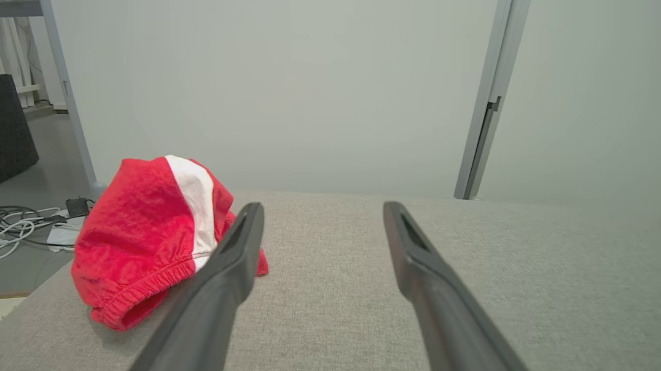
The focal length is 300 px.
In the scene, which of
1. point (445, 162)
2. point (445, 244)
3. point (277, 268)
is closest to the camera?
point (277, 268)

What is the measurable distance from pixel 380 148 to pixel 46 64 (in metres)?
2.88

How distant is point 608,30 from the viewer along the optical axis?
2.043ft

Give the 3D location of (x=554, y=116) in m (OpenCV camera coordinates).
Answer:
(0.536, -0.164, 0.708)

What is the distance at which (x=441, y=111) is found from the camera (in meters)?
0.70

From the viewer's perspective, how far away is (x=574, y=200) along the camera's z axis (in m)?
0.80

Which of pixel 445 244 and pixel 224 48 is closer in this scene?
pixel 445 244

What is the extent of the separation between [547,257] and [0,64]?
324.3 cm

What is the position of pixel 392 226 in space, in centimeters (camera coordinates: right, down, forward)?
(1.9, 1.3, 9.4)

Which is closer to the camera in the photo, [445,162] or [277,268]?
[277,268]

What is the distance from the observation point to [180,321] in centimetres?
6.3

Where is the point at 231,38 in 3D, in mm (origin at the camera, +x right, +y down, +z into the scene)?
(-209, -311, 626)

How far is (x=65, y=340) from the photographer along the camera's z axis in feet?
0.79

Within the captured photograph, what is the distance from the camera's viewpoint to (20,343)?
0.24 metres

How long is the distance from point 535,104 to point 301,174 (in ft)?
1.91

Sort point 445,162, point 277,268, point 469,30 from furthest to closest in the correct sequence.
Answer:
point 445,162 > point 469,30 > point 277,268

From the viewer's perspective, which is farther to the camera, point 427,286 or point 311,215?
point 311,215

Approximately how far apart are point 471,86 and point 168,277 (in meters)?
0.70

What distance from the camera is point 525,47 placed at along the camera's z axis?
648mm

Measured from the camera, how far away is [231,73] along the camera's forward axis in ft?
2.15

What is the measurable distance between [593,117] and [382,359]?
811 millimetres

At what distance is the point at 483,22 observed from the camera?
62.6cm

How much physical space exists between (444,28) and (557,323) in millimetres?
589
